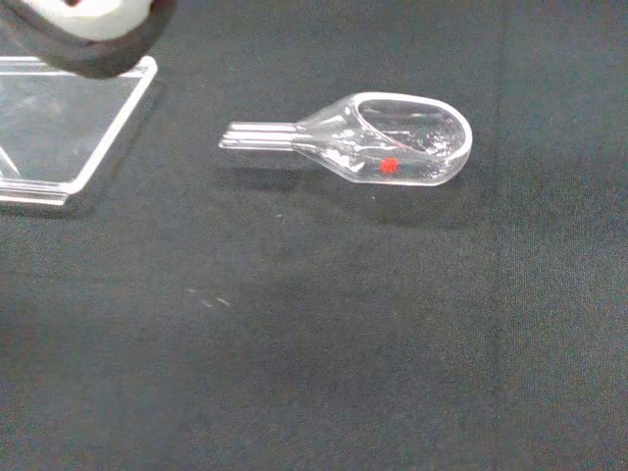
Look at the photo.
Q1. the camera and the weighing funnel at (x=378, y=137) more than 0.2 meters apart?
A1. yes

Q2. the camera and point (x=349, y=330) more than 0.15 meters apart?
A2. yes

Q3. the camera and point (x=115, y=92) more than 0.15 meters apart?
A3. yes

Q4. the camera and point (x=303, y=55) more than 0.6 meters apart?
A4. no

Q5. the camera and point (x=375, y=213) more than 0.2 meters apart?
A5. yes

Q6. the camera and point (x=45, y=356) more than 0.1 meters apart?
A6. yes

